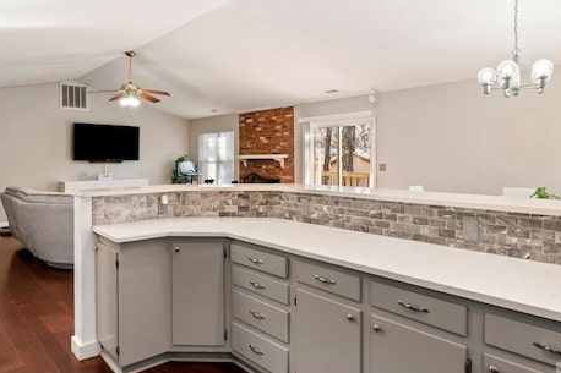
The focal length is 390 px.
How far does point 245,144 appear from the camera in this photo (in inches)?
362

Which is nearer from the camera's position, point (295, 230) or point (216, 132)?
point (295, 230)

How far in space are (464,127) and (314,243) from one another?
4.26m

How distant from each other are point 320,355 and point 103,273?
5.11 feet

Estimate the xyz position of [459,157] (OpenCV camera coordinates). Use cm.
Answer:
(260, -43, 563)

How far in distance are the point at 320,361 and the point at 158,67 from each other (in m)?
6.52

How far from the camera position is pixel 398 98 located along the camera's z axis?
627 cm

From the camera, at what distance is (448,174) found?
5.75 metres

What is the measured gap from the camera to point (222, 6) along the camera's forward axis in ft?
14.7

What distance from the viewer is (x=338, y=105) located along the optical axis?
719cm

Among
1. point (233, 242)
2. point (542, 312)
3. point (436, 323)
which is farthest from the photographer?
point (233, 242)

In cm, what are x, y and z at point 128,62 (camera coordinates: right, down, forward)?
(-279, -227, 721)

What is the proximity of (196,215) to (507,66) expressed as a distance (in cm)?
281

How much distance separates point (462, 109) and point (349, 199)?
12.3ft

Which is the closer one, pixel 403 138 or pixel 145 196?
pixel 145 196

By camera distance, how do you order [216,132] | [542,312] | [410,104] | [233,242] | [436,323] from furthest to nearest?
1. [216,132]
2. [410,104]
3. [233,242]
4. [436,323]
5. [542,312]

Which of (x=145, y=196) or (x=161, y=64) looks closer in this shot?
(x=145, y=196)

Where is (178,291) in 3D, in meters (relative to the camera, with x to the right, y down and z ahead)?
(-0.67, 0.69, 2.64)

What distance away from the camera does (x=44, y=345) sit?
9.87 ft

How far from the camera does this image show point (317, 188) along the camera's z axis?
2.95 meters

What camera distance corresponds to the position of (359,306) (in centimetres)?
185

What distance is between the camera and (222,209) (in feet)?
10.6

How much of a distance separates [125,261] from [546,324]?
220 cm
